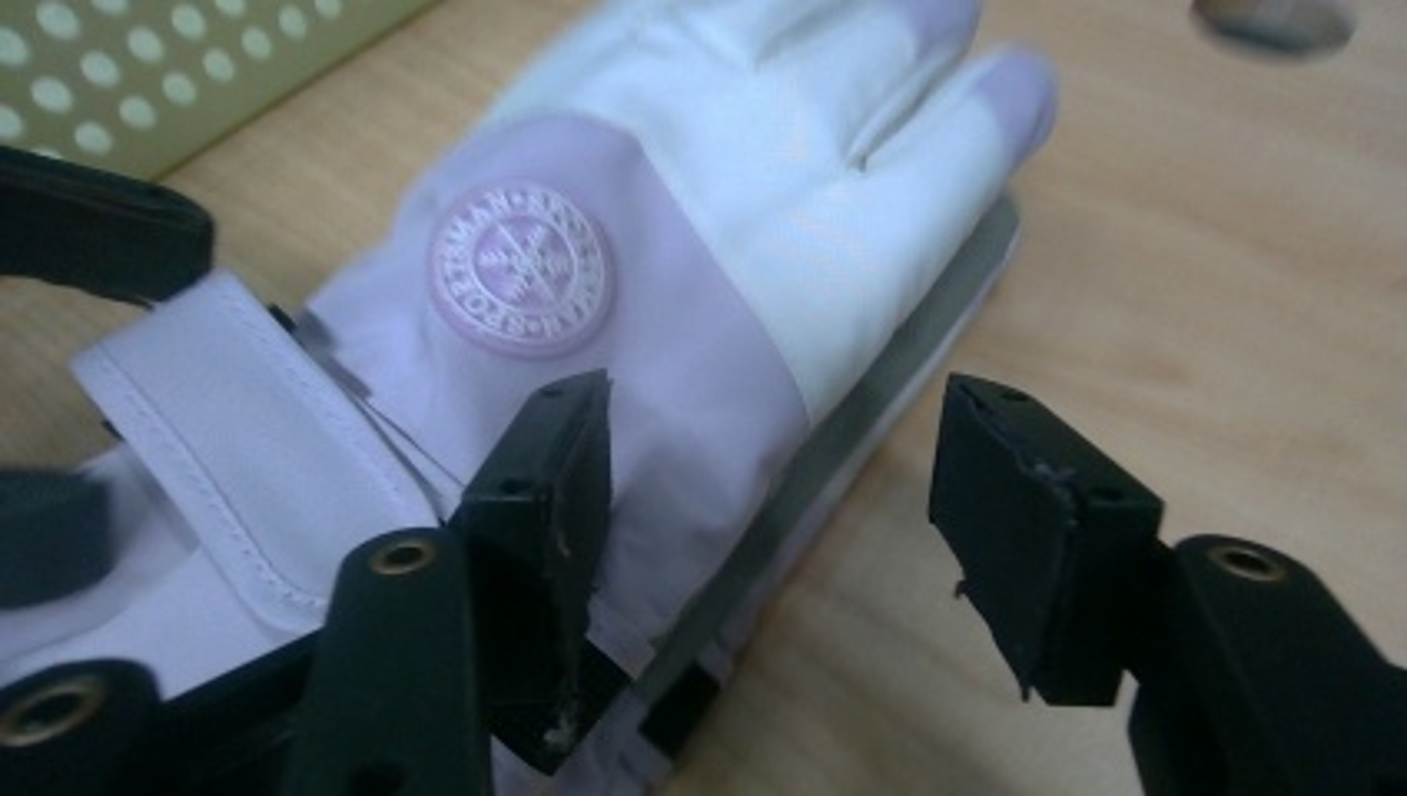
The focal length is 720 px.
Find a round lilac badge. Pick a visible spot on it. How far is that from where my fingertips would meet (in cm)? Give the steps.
Where the fingertips would meet: pixel (759, 439), depth ≈ 11.2 cm
Round lilac badge: pixel (519, 266), depth ≈ 11.5 cm
Ahead = object depth - fingertip depth = 11.5 - 11.2 = 0.3 cm
Right of the fingertips ≈ -3.8 cm
Down from the fingertips ≈ -2.7 cm
Distance = sqrt(ahead^2 + right^2 + down^2) = sqrt(0.3^2 + (-3.8)^2 + (-2.7)^2) = 4.7 cm
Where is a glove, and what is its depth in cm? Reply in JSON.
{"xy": [695, 217], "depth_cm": 12.8}
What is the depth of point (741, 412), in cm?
11.6
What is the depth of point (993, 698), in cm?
14.4
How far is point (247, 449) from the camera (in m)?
0.105
